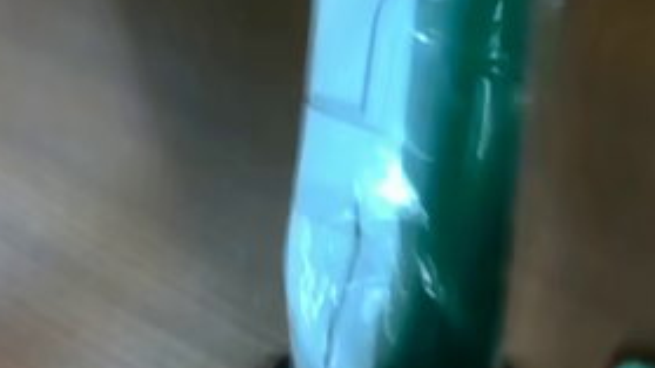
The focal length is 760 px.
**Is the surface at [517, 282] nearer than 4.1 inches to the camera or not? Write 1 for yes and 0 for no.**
0

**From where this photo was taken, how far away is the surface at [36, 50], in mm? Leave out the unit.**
307

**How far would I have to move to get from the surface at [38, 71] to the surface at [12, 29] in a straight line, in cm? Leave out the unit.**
2.0

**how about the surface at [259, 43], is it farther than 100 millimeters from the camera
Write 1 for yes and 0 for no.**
1

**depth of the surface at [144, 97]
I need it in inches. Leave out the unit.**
11.6

